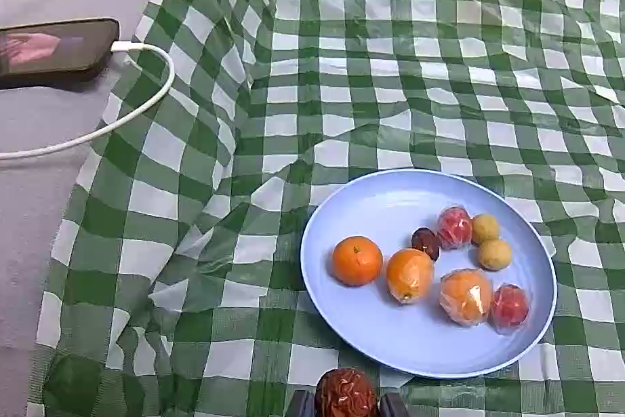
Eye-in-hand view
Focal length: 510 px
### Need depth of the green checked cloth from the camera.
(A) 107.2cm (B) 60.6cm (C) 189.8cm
B

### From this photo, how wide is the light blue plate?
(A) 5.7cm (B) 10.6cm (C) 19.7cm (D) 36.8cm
C

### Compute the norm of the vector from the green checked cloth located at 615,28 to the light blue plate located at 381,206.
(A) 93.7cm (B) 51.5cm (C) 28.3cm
B

